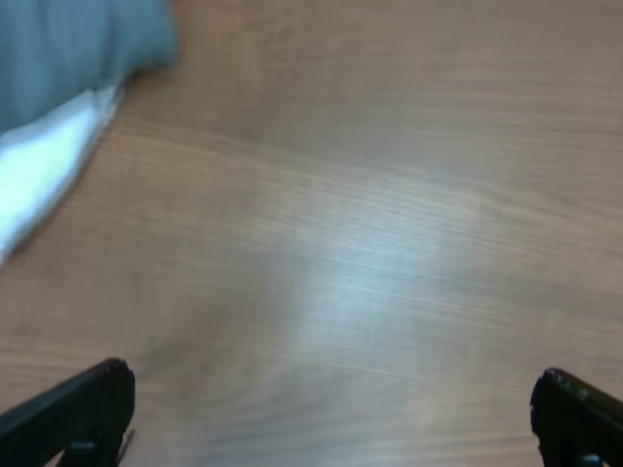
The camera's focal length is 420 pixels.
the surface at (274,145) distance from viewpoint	32.8 centimeters
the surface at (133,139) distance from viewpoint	32.3 centimeters
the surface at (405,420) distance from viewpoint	30.1 centimeters
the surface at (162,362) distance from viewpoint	29.9 centimeters
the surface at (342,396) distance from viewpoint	30.1 centimeters
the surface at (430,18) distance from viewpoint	35.4 centimeters
